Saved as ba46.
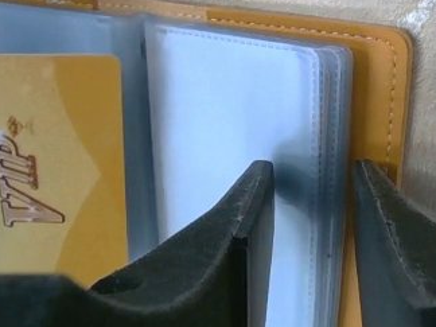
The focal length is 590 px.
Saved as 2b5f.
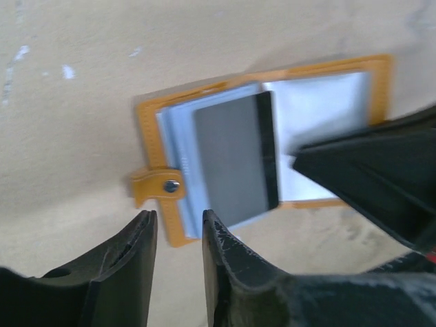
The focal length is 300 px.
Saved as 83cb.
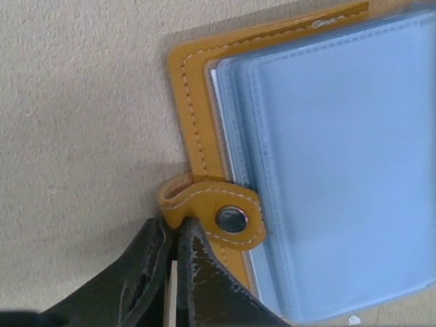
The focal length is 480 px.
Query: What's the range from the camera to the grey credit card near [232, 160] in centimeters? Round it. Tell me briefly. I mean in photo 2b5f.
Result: Approximately 20 centimetres.
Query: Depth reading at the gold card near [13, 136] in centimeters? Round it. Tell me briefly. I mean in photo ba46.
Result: Close to 16 centimetres.
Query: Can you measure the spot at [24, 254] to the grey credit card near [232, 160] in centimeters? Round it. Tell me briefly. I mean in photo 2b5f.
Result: 14 centimetres
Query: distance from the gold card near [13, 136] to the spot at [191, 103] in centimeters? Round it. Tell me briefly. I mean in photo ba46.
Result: It's about 5 centimetres.
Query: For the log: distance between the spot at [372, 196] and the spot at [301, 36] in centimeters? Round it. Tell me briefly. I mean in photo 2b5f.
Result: Approximately 11 centimetres.
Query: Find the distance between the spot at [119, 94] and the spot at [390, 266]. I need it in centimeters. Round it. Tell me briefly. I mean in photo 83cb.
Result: It comes to 10 centimetres.
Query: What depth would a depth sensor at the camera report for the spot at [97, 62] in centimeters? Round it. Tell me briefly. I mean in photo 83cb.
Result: About 13 centimetres.
